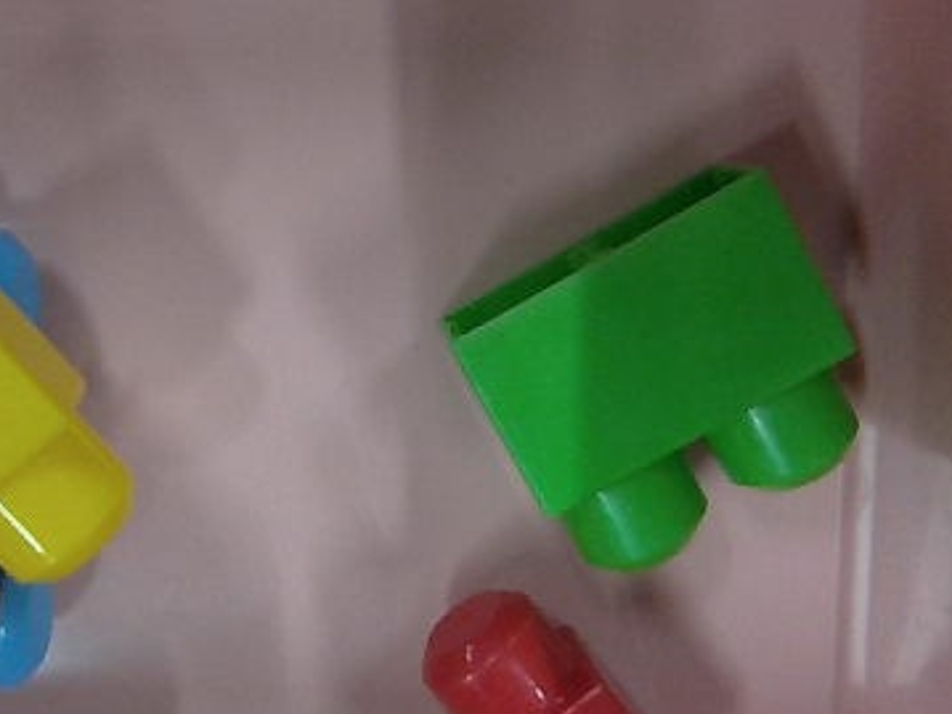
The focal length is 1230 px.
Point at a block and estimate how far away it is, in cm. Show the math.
Location: (688, 325)
Opposite edges: (514, 460), (825, 288)
Apparent size = sqrt((825 - 514)**2 + (460 - 288)**2) = 355 px
Actual size ~ 6.2 cm
Distance = focal length * actual size / apparent size = 1230 * 6.2 / 355 = 21.5 cm
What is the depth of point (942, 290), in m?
0.217
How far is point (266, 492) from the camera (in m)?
0.257
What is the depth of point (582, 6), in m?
0.240
